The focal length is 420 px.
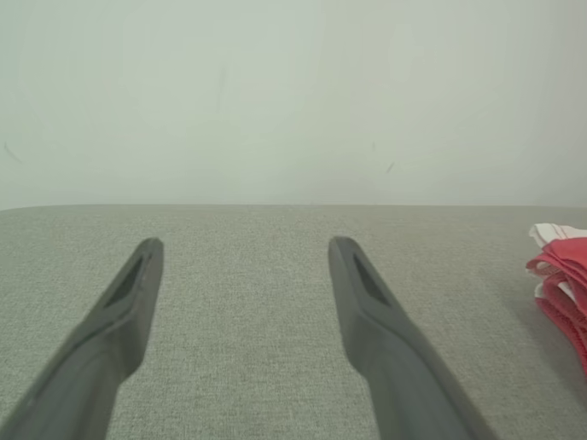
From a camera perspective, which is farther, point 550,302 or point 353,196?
point 353,196

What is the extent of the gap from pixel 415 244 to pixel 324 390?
0.21 meters

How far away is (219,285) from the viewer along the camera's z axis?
32.8 cm

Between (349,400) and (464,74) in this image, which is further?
(464,74)

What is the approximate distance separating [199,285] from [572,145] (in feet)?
2.26

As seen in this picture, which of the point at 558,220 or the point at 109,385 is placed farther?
the point at 558,220

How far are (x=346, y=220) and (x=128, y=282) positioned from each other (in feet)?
1.27

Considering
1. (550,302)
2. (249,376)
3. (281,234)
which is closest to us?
(249,376)

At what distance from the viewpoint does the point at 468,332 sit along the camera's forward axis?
304 mm

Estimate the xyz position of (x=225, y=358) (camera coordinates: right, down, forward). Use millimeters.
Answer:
(-44, 90, 261)

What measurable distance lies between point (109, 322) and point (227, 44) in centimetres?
57.2

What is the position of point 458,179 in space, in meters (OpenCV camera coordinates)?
(0.270, -0.066, 0.718)

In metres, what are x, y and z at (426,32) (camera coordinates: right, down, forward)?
(0.187, -0.266, 0.620)

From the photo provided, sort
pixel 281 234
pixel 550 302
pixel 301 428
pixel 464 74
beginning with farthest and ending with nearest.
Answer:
pixel 464 74 → pixel 281 234 → pixel 550 302 → pixel 301 428

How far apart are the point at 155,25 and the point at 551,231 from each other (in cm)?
51.9

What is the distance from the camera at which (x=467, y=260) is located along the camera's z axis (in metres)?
0.40

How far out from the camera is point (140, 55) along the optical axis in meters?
0.56

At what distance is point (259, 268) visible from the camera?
0.35 m

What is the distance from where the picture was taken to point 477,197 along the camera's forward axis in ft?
2.42

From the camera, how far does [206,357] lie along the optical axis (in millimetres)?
261

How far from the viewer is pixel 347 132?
0.66 metres

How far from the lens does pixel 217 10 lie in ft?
1.84

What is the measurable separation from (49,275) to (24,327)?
0.07m
